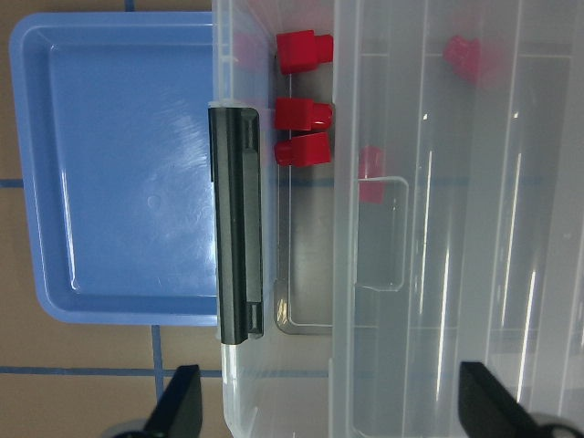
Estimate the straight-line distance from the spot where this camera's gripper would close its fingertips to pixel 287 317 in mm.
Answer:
370

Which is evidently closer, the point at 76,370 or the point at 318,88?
the point at 318,88

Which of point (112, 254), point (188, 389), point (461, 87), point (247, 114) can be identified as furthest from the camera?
point (112, 254)

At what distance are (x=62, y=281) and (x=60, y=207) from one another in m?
0.090

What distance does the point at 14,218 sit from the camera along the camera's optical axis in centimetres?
51.8

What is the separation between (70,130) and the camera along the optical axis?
50.3 cm

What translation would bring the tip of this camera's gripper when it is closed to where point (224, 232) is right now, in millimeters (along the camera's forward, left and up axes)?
(175, 67, 48)

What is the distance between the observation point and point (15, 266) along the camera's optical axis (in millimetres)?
525

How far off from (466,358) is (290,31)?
1.429 feet

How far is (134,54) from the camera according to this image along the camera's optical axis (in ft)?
1.588

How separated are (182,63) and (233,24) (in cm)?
19.3

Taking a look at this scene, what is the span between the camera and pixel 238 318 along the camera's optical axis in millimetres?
344

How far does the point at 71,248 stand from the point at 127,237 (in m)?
0.070

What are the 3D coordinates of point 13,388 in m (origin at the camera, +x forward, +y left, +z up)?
(0.547, 0.365, -0.218)

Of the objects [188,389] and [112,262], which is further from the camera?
[112,262]

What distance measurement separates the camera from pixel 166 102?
496 millimetres

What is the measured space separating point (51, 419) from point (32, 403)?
0.032 metres

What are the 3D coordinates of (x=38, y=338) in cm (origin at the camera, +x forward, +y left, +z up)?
(53.7, 32.5, -15.1)

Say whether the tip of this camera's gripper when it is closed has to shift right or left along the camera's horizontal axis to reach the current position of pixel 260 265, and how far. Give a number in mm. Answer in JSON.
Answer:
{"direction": "left", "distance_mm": 40}

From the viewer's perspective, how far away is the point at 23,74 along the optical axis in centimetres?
46.8

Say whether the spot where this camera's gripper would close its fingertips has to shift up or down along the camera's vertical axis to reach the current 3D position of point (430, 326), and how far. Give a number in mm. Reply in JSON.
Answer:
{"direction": "down", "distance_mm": 72}

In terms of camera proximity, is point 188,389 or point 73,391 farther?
point 73,391

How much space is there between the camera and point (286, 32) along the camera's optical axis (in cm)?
44.6

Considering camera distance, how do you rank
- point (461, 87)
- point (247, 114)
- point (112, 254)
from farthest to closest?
point (112, 254)
point (461, 87)
point (247, 114)

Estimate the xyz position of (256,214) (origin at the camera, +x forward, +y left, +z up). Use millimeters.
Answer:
(340, 30, 5)

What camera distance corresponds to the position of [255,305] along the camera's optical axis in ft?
1.141

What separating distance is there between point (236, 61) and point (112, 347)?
1.302ft
